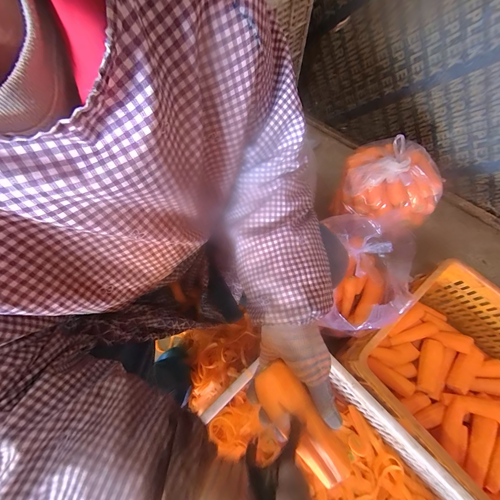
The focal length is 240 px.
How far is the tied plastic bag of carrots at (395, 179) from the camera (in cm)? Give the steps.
Endpoints: (336, 192), (442, 192)
Physical size ≈ 27.9 cm
Apparent size = 442 − 336 = 106 px
Distance = focal length × physical size / apparent size = 240 × 27.9 / 106 = 63.2 cm
